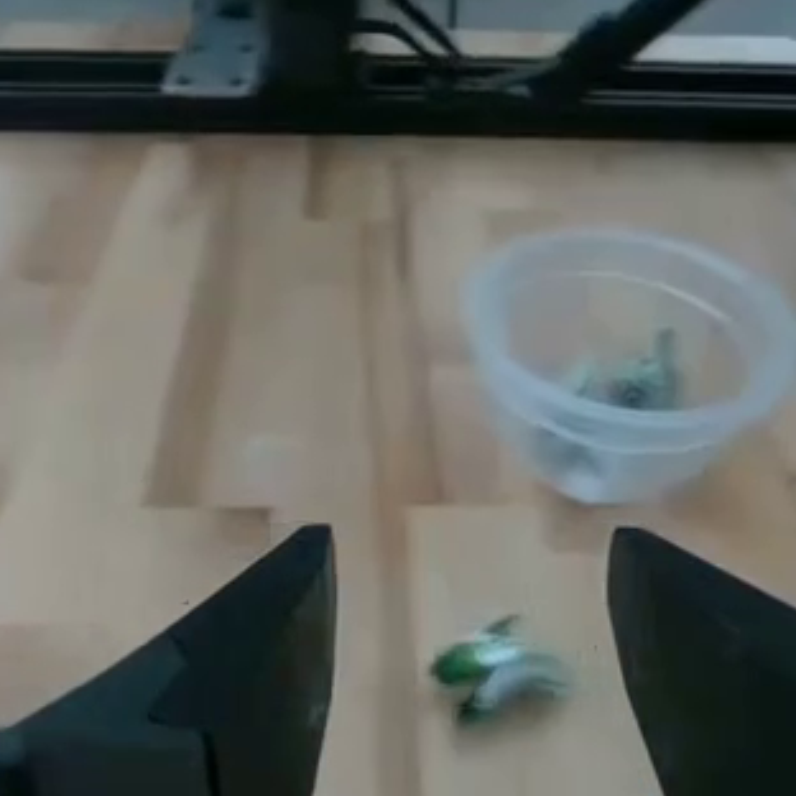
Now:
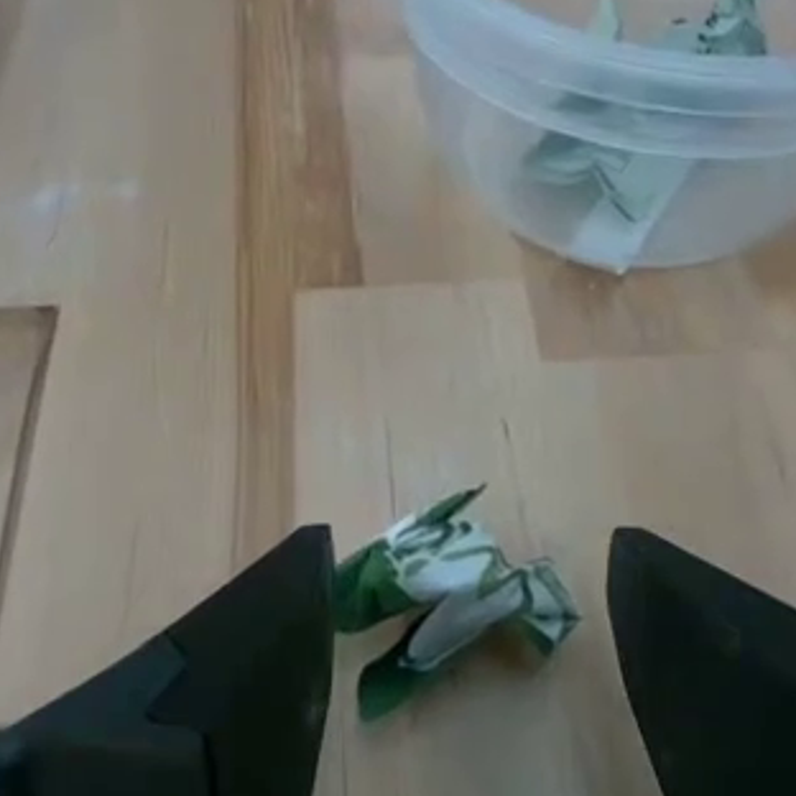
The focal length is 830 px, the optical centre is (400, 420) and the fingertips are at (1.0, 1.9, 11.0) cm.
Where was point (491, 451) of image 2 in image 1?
[521, 598]
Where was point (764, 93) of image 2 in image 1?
[662, 425]
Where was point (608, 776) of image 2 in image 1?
[614, 780]
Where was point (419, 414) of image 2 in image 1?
[481, 577]
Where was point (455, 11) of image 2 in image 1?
[499, 371]
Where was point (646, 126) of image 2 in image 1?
[600, 435]
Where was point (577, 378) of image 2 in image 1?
[570, 562]
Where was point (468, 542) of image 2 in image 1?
[510, 640]
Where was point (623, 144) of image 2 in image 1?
[589, 442]
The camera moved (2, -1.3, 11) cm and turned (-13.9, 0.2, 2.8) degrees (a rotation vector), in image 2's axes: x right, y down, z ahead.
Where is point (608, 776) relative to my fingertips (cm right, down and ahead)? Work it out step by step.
Same point in image 1: (614, 780)
Lens distortion: small
With the camera's turn undone = (614, 780) rotated by (13.9, -0.2, -2.8) degrees = (608, 550)
Disparity in y = 550 − 776 = -226 px
Pixels from centre = 550 − 420 = 130 px
Depth = (focal length × move down − pixels from centre × move ahead) ÷ disparity = (830 × (-1.3) − 130 × 11) ÷ (-226) = (-1079 − 1430) ÷ (-226) = -2509 ÷ (-226) = 11.1 cm
Right of the camera = (x − centre x) × depth ÷ focal length = (608 − 400) × 11.1 ÷ 830 = 2.8 cm
Down from the camera = (y − centre y) × depth ÷ focal length = (776 − 420) × 11.1 ÷ 830 = 4.8 cm
Offset = (right, down, depth) − fingertips = (2.8, 4.8, 11.1) − (1.0, 1.9, 11.0) = (1.8, 2.9, 0.1) cm
Between the fingers? no
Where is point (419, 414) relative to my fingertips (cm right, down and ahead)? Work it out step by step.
Same point in image 1: (481, 577)
Lens distortion: small
With the camera's turn undone = (481, 577) rotated by (13.9, -0.2, -2.8) degrees = (479, 370)
Disparity in x = 479 − 419 = 60 px
Pixels from centre = 479 − 400 = 79 px
Depth = (focal length × move right − pixels from centre × move ahead) ÷ disparity = (830 × 2 − 79 × 11) ÷ 60 = (1660 − 869) ÷ 60 = 791 ÷ 60 = 13.2 cm
Right of the camera = (x − centre x) × depth ÷ focal length = (419 − 400) × 13.2 ÷ 830 = 0.3 cm
Down from the camera = (y − centre y) × depth ÷ focal length = (414 − 420) × 13.2 ÷ 830 = -0.1 cm
Offset = (right, down, depth) − fingertips = (0.3, -0.1, 13.2) − (1.0, 1.9, 11.0) = (-0.7, -2.0, 2.2) cm
Between the fingers? no
